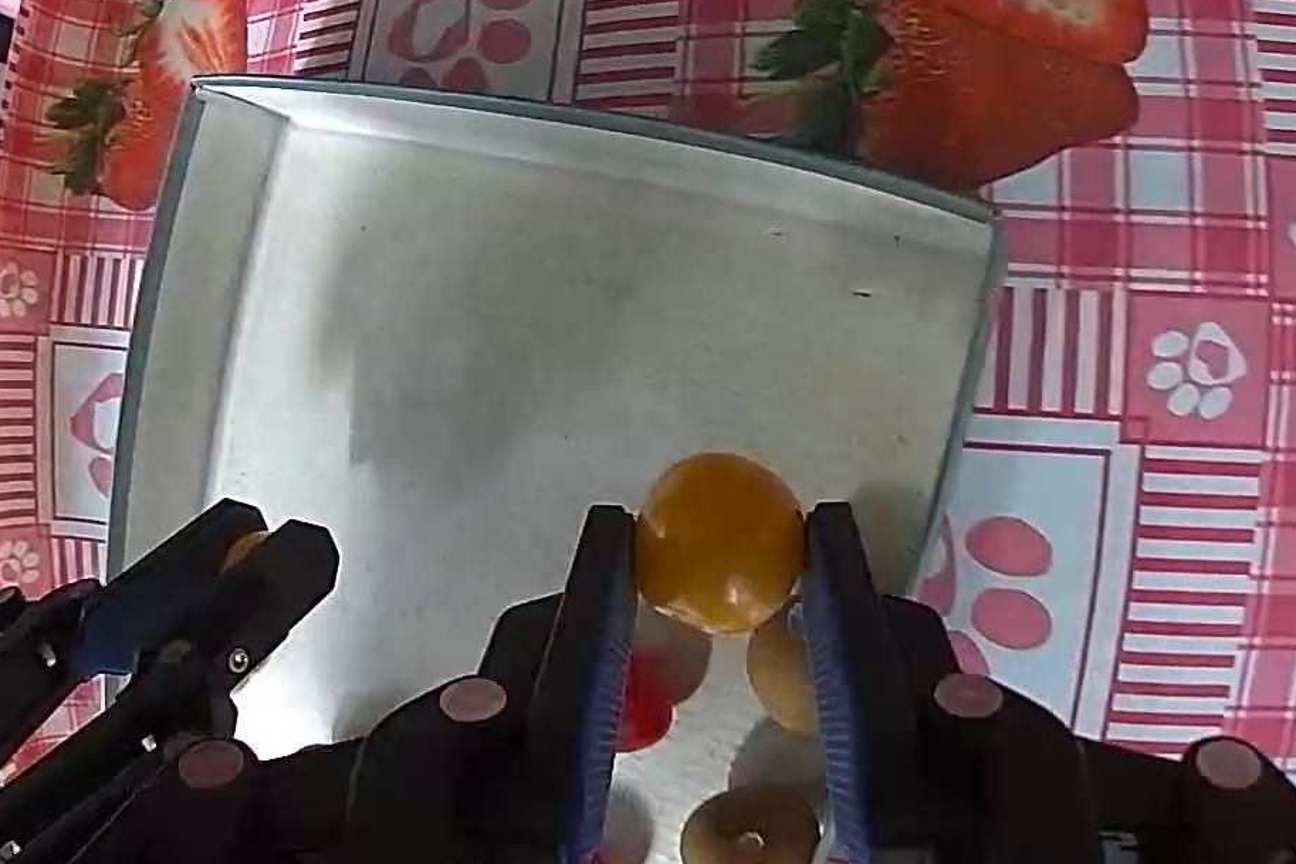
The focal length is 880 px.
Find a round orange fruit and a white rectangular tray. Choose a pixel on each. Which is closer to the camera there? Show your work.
Round orange fruit: pixel (723, 534), depth ≈ 10.9 cm
White rectangular tray: pixel (432, 328), depth ≈ 20.5 cm
Compare the depths: 10.9 < 20.5
Closer to the camera: round orange fruit
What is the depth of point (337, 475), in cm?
21.2
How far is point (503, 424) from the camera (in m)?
0.20
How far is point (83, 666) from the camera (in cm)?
14.0
